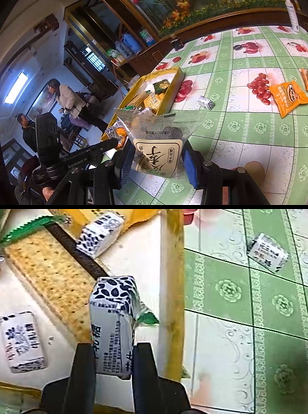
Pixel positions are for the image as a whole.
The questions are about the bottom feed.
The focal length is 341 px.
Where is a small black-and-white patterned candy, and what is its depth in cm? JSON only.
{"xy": [112, 328], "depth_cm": 11.2}
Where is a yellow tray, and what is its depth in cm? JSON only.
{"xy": [173, 235], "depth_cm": 23.5}
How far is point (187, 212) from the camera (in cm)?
29.9
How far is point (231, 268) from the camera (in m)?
0.268
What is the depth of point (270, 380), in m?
0.209
